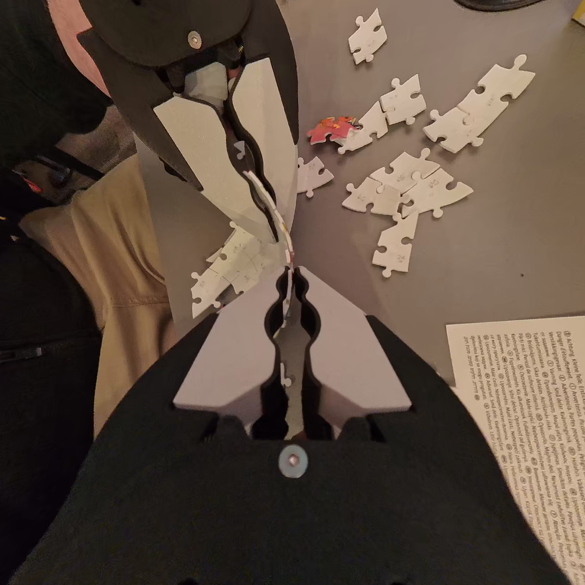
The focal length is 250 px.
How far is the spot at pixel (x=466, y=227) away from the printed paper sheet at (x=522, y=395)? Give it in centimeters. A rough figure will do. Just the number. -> 10
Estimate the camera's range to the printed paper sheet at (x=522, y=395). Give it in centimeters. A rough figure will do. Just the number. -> 13
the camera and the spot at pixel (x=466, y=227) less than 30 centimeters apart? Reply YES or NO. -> YES
